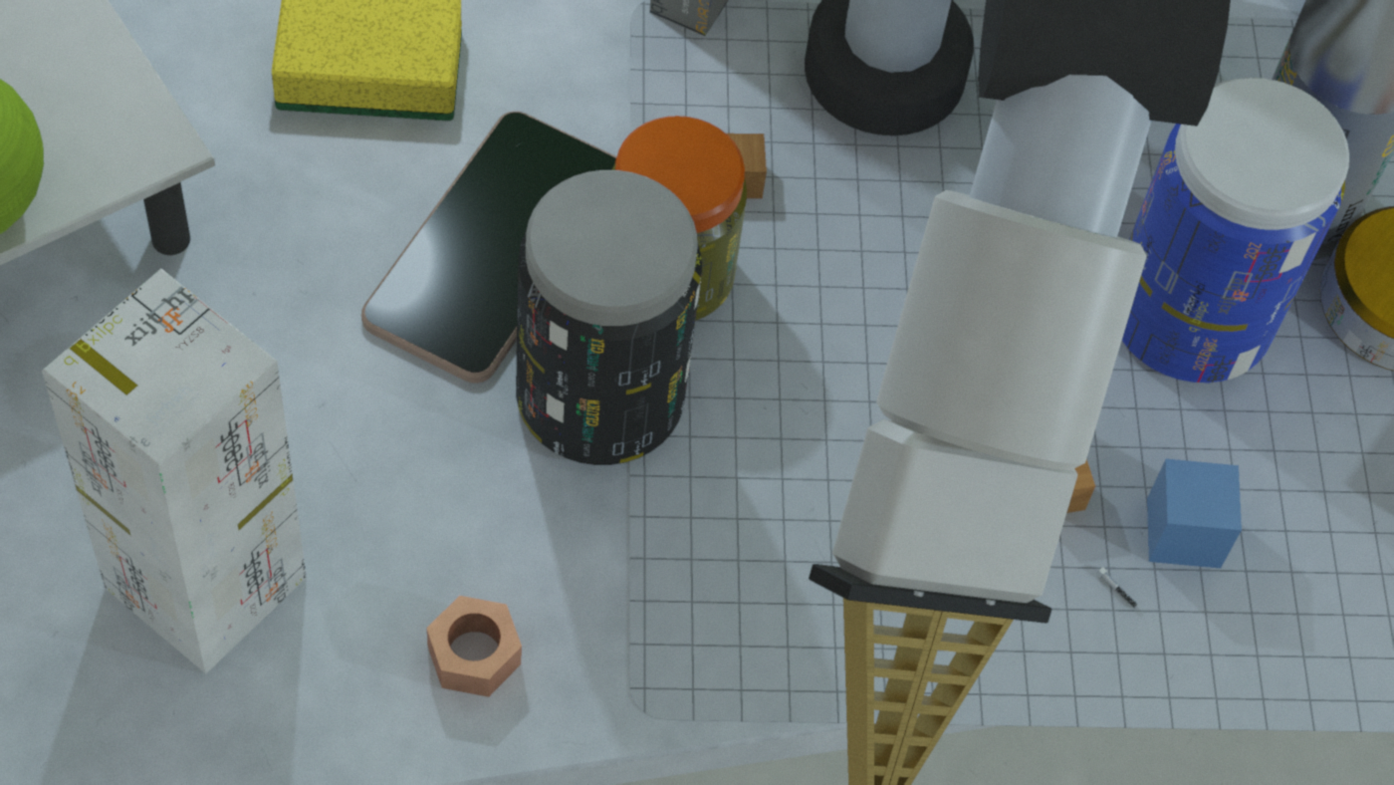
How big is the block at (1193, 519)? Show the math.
True span ≈ 5.1 cm
Endpoints: (1189, 565), (1199, 462)
Span in pixels = √((1199 − 1189)² + (565 − 462)²) = 103 px
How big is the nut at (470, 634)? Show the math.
True span ≈ 4.7 cm
Endpoints: (458, 597), (490, 694)
Span in pixels = √((490 − 458)² + (694 − 597)²) = 102 px
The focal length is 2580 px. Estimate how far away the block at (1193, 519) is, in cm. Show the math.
Distance from the camera = focal length × true span / span in pixels = 2580 × 5.1 / 103 = 127.7 cm
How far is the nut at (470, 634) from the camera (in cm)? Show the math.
Distance from the camera = focal length × true span / span in pixels = 2580 × 4.7 / 102 = 118.9 cm
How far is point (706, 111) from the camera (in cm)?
136.4
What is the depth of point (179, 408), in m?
1.025
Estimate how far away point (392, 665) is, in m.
1.191
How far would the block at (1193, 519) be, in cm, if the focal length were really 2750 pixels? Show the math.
Distance from the camera = focal length × true span / span in pixels = 2750 × 5.1 / 103 = 136.2 cm
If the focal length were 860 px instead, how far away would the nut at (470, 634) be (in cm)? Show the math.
Distance from the camera = focal length × true span / span in pixels = 860 × 4.7 / 102 = 39.6 cm
